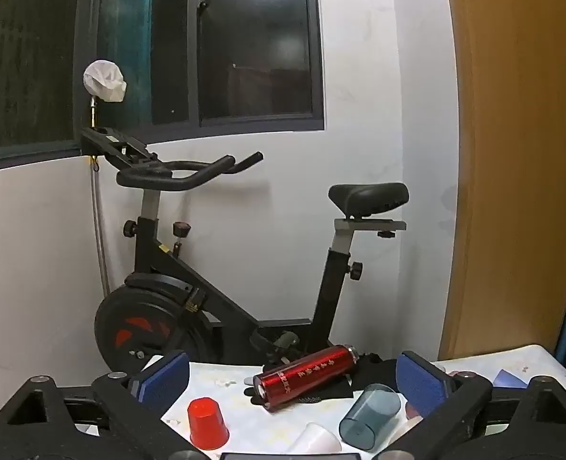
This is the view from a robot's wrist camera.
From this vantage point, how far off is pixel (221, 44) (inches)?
49.5 in

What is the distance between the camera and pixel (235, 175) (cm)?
125.7 cm

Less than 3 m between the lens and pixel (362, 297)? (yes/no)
Yes

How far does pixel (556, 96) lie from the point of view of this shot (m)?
0.538 m

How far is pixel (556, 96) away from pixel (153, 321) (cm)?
126.0 cm

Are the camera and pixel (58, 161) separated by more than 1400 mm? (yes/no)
No

